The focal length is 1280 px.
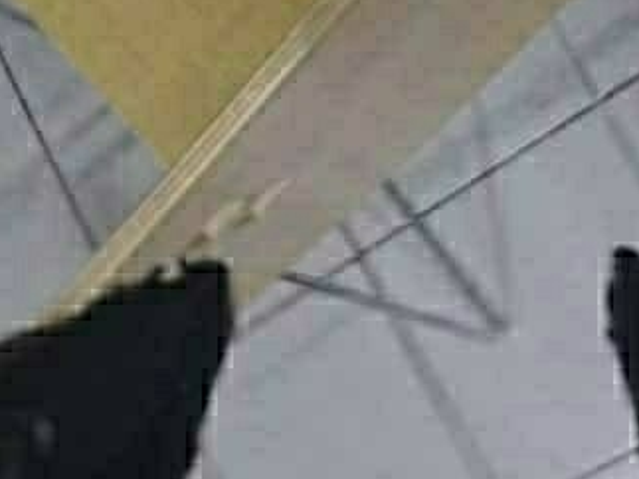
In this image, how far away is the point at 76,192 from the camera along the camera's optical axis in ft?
4.310

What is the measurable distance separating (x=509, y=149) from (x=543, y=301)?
132mm

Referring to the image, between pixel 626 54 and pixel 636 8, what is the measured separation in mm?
37

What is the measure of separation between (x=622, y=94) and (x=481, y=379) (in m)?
0.277

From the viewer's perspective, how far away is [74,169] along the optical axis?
4.302ft

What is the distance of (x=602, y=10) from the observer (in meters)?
1.017

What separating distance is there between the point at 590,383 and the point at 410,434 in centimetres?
17.9

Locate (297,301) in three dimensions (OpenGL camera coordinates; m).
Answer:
(-0.019, -0.058, -1.199)

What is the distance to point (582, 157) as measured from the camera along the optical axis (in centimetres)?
103.9

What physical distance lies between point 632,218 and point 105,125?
1.775ft

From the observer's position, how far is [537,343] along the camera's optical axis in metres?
1.080

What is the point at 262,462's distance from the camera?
1233 mm

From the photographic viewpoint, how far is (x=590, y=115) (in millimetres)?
1033

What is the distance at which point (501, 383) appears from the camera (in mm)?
1100

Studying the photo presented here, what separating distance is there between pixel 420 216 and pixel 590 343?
187mm

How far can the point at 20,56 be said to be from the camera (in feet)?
4.364

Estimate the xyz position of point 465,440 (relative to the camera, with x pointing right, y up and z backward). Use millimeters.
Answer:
(128, -177, -1122)

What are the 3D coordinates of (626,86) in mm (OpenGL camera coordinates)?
(247, 124, -1015)
